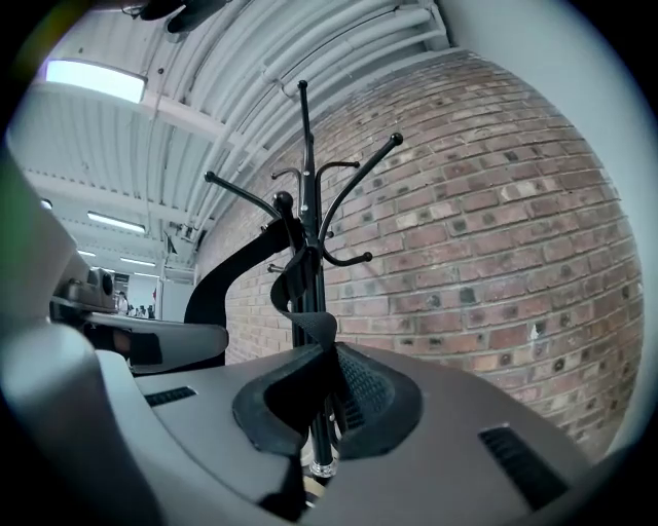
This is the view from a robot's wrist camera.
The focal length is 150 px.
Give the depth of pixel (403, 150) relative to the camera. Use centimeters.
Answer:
about 45.9 cm
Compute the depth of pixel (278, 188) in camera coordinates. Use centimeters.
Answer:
about 92.9 cm
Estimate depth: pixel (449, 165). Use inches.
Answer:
about 14.2 in
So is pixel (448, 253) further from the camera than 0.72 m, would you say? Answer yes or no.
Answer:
no
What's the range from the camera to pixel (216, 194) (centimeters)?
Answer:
about 143.6 cm
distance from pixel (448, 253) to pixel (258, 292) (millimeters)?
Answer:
about 914 mm
